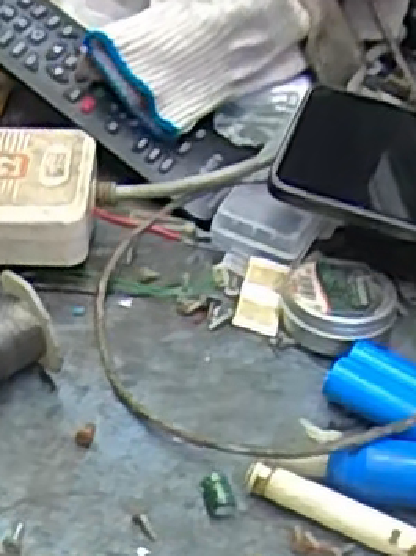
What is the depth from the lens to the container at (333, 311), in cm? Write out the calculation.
Edge pixels: (280, 305), (400, 305)
True size parallel to the image plane ≈ 5.5 cm
Apparent size = 400 − 280 = 120 px
Focal length ≈ 980 px
Distance from the camera = focal length × true size ÷ apparent size = 980 × 5.5 ÷ 120 = 44.9 cm
